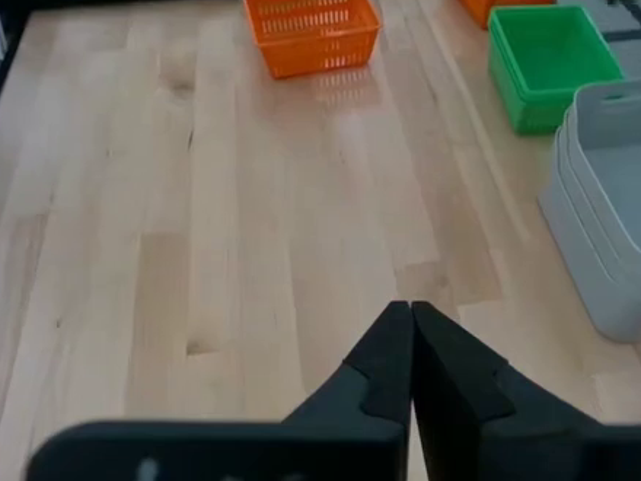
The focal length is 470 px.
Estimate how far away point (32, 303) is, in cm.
41.6
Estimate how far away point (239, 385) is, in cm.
38.1
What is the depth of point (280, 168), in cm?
51.3
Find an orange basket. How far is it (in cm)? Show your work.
Location: (312, 19)
Edge pixels: (254, 37), (376, 17)
Size in the image = √((376 − 254)² + (37 − 17)²) = 124 px
Actual size ≈ 16.1 cm
Depth = focal length × actual size / size in the image = 470 × 16.1 / 124 = 61.0 cm
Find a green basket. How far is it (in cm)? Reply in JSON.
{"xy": [552, 56], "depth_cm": 59.6}
